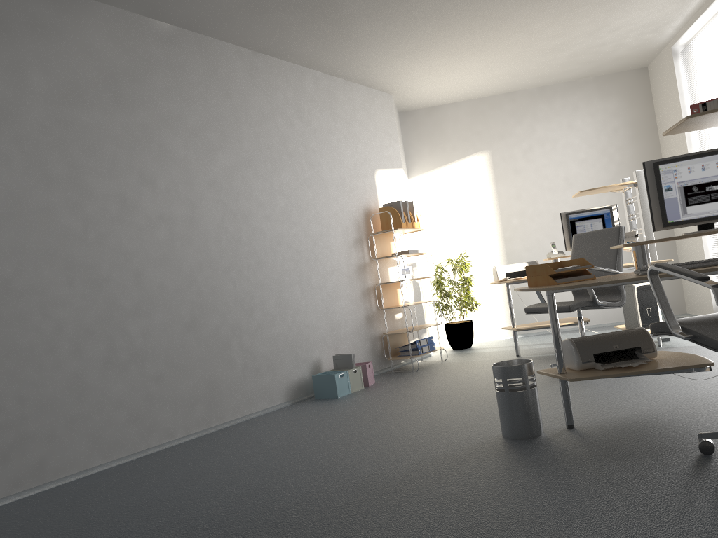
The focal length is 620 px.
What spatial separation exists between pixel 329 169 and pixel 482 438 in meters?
3.41

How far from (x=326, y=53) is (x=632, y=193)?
4.13 meters

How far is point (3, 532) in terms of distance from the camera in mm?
2769

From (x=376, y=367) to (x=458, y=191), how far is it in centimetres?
272

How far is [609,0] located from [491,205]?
2849 millimetres

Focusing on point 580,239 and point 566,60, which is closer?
point 580,239

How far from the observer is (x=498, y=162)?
25.1ft

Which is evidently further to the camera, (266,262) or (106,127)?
(266,262)

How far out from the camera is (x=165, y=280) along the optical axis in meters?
4.27

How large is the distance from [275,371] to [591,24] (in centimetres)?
428

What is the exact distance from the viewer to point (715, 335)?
2.24 metres

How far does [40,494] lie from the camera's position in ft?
11.0

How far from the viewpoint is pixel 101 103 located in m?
4.05

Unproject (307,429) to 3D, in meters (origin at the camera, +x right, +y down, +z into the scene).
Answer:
(-0.33, 1.04, 4.03)

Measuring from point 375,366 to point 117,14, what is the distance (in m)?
3.75

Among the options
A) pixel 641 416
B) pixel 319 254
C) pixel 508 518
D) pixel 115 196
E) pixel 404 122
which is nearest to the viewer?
pixel 508 518

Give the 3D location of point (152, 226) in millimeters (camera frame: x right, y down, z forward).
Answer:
(-1408, -289, 4240)

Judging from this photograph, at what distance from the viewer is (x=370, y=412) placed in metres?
4.29

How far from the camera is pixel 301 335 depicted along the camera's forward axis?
531cm

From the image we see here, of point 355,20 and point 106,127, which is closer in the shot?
point 106,127

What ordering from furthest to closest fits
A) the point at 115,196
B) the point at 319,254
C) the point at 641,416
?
the point at 319,254, the point at 115,196, the point at 641,416

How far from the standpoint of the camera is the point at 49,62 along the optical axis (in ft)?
12.5

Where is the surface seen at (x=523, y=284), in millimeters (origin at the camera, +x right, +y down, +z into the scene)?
(2008, 184, 7592)
